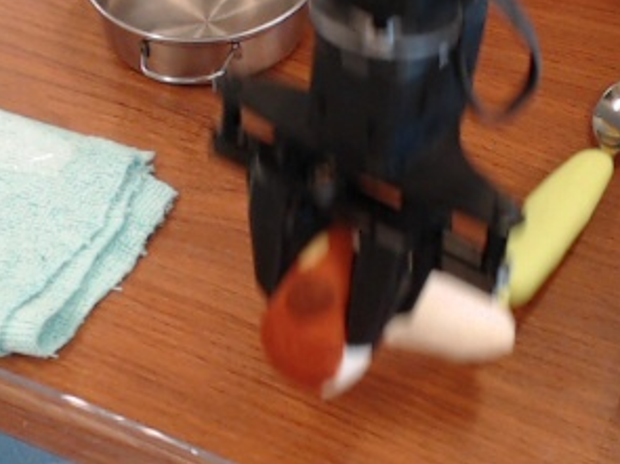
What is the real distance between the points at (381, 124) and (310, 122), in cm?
2.5
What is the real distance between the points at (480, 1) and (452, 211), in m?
0.058
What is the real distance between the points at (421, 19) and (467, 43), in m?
0.037
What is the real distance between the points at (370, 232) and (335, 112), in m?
0.042
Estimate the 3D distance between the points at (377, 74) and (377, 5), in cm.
2.0
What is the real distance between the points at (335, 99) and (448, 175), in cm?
3.8
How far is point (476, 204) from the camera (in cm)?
34.4
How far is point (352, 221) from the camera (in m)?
0.372
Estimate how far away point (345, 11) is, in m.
0.327
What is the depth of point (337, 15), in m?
0.325
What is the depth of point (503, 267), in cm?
35.4
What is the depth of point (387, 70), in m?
0.328
